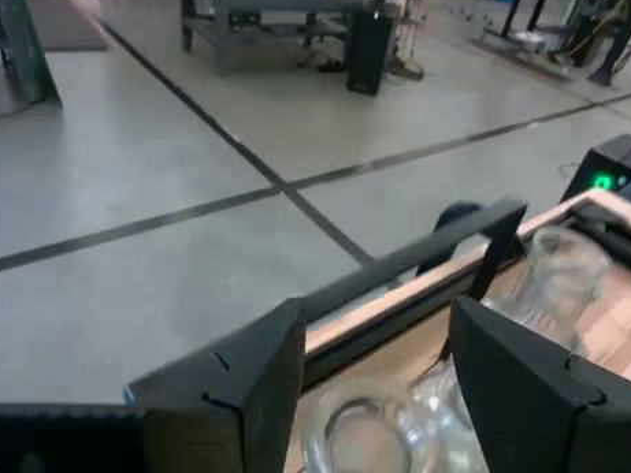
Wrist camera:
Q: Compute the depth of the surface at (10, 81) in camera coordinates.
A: The depth is 2.60 m.
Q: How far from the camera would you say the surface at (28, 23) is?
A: Approximately 2.23 m.
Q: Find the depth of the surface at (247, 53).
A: I'd say 3.66 m.
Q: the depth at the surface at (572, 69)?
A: Depth: 4.81 m.
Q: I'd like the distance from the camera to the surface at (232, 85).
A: 3.09 m.
